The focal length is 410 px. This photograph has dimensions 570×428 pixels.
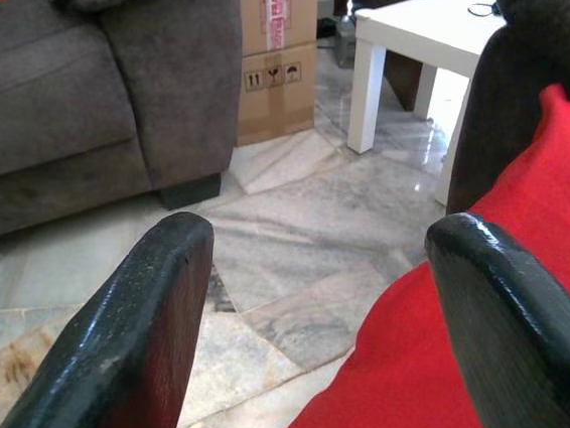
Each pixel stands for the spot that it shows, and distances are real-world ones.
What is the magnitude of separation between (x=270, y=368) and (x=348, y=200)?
1.411 ft

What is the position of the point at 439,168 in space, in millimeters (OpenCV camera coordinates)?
(393, -115, 1024)

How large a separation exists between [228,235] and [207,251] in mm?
784

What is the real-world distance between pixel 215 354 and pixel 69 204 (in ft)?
1.352

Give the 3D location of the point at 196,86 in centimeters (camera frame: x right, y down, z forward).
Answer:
(-16.2, -23.5, 74.6)

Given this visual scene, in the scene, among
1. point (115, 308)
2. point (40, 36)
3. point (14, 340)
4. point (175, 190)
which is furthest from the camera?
point (175, 190)

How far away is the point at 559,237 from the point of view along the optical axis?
0.943ft

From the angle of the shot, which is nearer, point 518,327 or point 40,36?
point 518,327

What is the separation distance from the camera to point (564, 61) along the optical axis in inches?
13.74

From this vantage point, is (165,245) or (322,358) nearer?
(165,245)

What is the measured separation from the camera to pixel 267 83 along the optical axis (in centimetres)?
101.8

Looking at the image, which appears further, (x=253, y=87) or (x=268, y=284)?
(x=253, y=87)

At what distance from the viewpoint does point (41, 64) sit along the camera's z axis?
60.4 centimetres

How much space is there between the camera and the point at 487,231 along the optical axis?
0.083 m

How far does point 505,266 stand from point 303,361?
0.644 m

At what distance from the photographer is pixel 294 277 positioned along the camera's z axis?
2.599ft

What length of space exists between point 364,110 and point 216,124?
0.372 metres

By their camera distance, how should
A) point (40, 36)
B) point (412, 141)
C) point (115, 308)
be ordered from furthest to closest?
point (412, 141), point (40, 36), point (115, 308)

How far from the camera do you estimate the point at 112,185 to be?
80.9 cm

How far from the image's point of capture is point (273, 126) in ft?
3.614

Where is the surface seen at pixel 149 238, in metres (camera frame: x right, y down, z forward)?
(-0.027, 0.005, 0.082)

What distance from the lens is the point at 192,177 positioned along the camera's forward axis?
2.855 ft

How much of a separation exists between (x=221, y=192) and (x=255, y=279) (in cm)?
26.6
